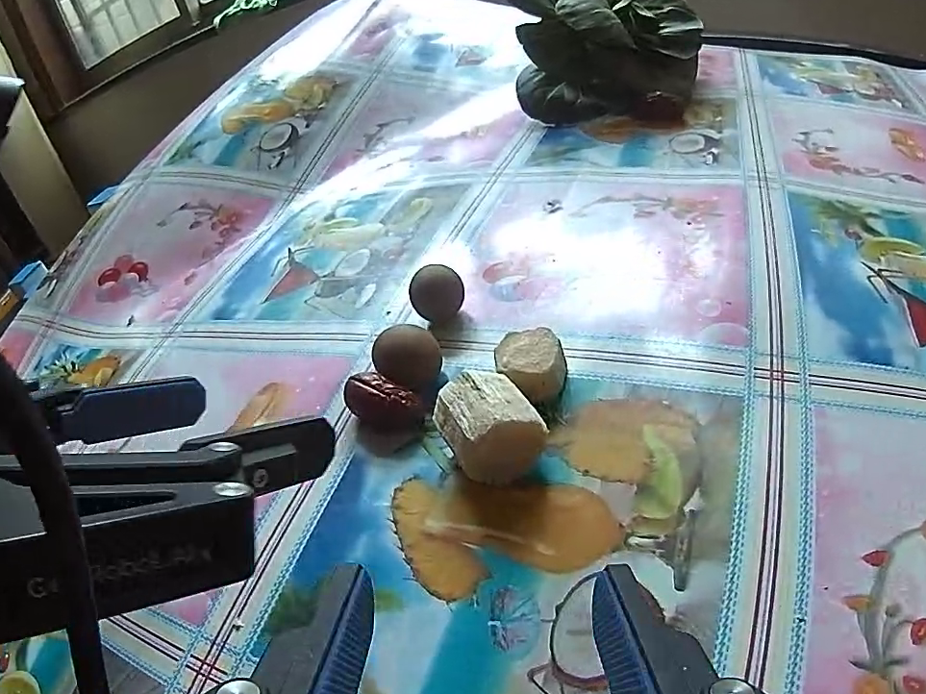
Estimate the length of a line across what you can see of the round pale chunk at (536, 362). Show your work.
Real span ≈ 2.8 cm
Opposite edges: (506, 334), (564, 388)
Apparent span = √((564 - 506)² + (388 - 334)²) = 79 px
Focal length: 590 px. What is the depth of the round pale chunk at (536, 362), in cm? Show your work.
Distance = focal length × real span / apparent span = 590 × 2.8 / 79 = 20.9 cm
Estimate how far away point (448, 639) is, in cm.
15.4
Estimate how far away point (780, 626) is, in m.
0.132
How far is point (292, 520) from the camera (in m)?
0.193
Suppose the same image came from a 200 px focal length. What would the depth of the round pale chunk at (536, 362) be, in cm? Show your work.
Distance = focal length × real span / apparent span = 200 × 2.8 / 79 = 7.1 cm
